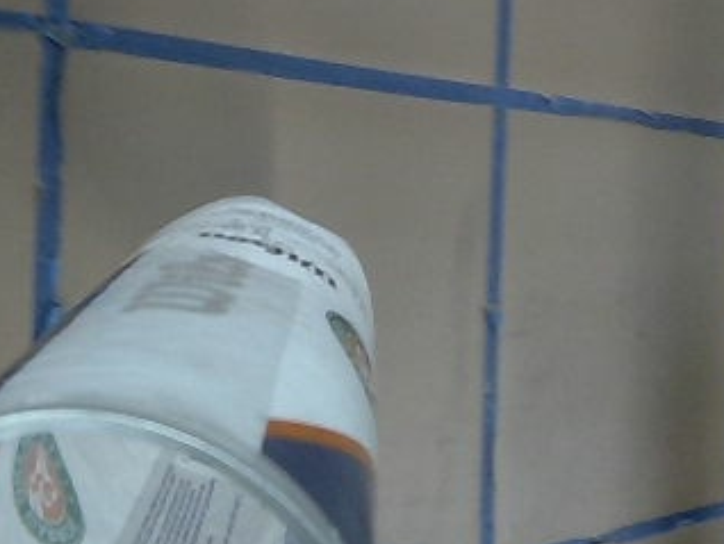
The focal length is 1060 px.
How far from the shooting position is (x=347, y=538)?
0.487 ft

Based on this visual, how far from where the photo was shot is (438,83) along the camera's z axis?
505 mm

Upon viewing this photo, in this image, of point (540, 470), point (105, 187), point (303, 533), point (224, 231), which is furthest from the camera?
point (540, 470)

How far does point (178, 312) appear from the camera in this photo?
182 mm

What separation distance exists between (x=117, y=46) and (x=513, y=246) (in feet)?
0.798

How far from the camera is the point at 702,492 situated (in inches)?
26.94

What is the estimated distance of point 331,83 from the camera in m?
0.459

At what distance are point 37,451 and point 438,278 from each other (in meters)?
0.341

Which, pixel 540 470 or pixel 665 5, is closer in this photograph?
pixel 540 470

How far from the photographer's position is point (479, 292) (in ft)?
1.748

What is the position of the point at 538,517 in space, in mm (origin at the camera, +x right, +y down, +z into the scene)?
(93, 131, 576)

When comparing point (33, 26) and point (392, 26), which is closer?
point (33, 26)

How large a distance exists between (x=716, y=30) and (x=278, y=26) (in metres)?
0.342

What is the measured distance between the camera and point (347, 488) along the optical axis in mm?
158

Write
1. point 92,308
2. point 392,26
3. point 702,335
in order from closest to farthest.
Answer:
point 92,308 < point 392,26 < point 702,335

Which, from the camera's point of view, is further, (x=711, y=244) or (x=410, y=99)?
(x=711, y=244)

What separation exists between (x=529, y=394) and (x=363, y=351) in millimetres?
354

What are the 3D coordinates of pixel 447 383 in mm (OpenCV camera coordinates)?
(41, 54, 521)

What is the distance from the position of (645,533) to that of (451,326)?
0.216 metres

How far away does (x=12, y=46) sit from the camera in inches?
14.17

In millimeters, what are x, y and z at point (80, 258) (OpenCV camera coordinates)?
(-104, -5, 384)

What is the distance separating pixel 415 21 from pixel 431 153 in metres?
0.062

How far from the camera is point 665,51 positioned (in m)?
0.630
